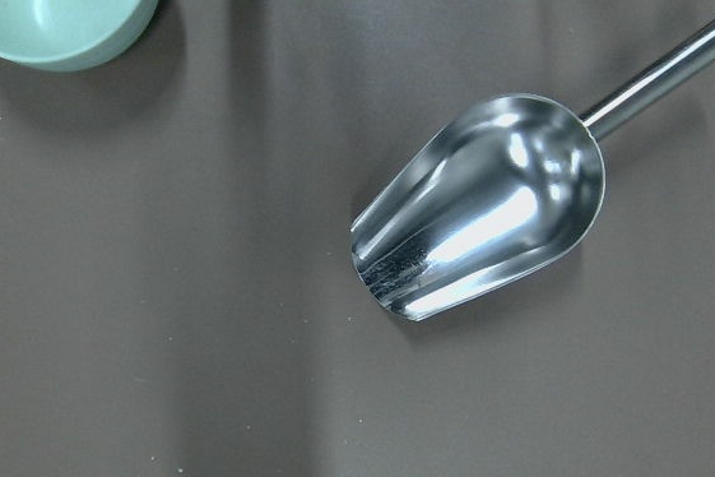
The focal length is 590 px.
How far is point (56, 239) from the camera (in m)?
0.384
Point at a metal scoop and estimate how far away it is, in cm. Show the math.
Location: (498, 197)
Edges: (521, 94), (588, 229)
Size in the image = sqrt((588 - 521)^2 + (229 - 94)^2) = 151 px
Physical size ≈ 8.1 cm
Distance = focal length * physical size / size in the image = 590 * 8.1 / 151 = 31.6 cm
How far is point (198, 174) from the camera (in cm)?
37.8
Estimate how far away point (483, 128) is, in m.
0.335
